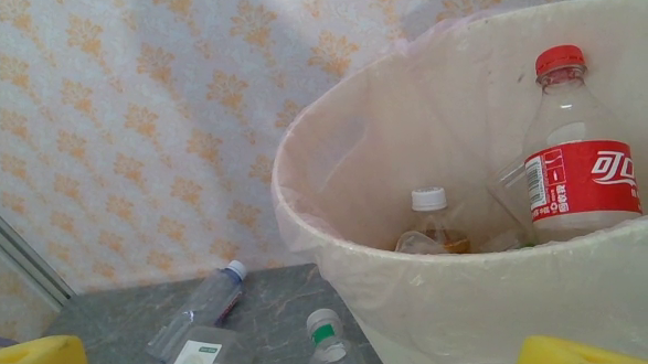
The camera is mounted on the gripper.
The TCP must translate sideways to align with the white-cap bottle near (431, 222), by 0.12 m right.
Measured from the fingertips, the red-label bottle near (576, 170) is 0.25 m away.
